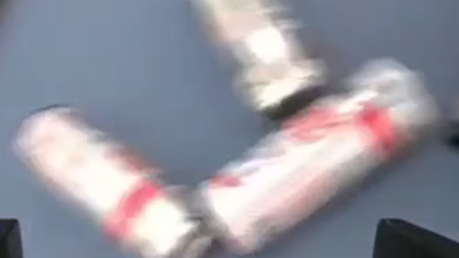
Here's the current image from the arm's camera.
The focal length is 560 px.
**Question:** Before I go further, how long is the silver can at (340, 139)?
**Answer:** 15.4 cm.

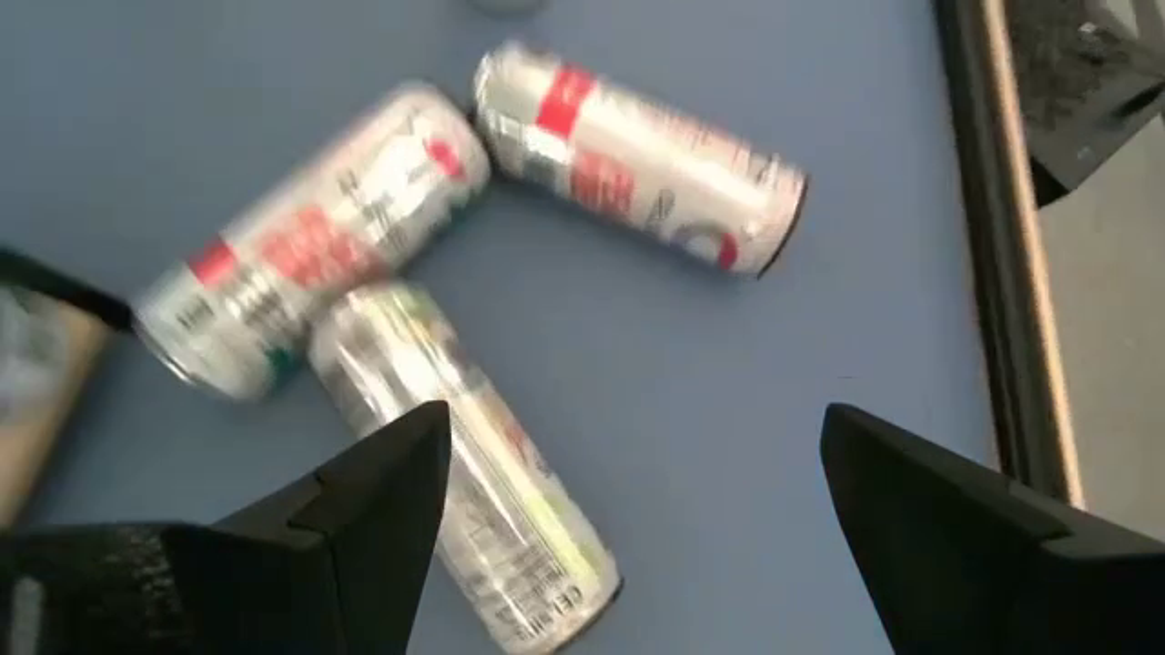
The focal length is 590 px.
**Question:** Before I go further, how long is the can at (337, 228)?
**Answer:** 15.1 cm.

